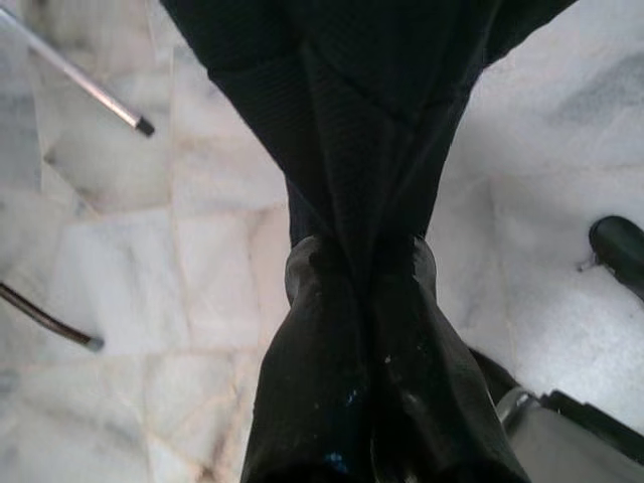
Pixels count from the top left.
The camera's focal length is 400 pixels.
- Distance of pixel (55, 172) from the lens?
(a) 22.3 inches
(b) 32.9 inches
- (b) 32.9 inches
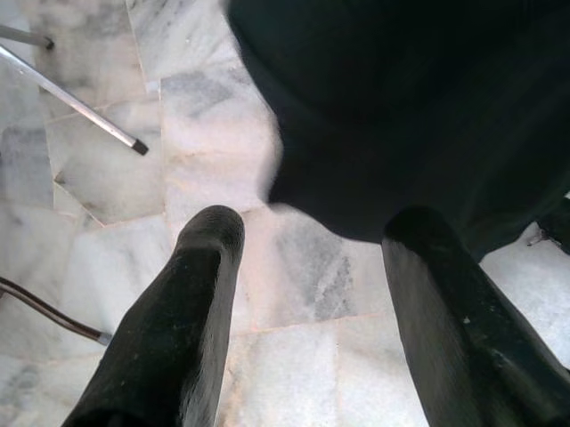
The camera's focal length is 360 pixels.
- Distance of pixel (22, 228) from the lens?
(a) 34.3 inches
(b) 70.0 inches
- (a) 34.3 inches
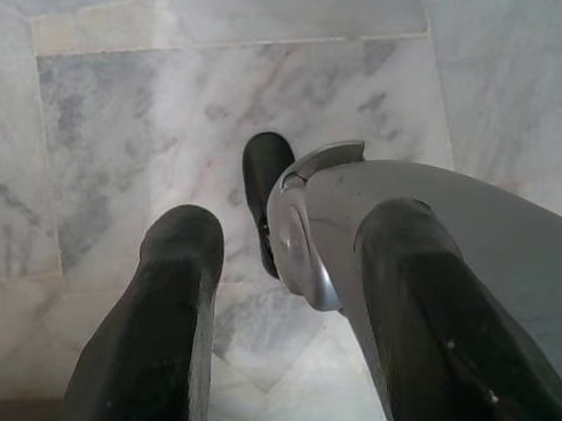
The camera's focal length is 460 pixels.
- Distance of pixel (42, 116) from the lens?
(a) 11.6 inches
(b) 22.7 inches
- (b) 22.7 inches
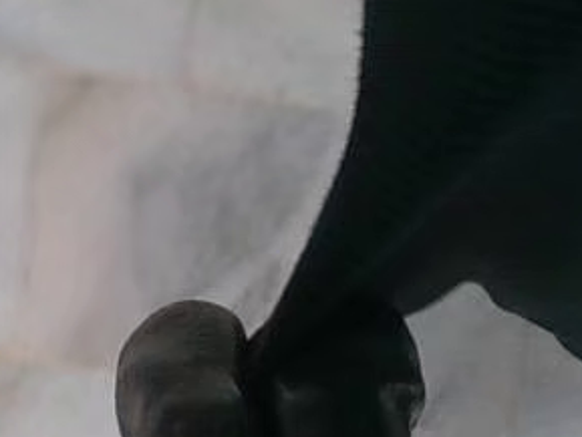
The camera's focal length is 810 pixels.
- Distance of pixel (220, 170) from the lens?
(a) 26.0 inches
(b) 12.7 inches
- (a) 26.0 inches
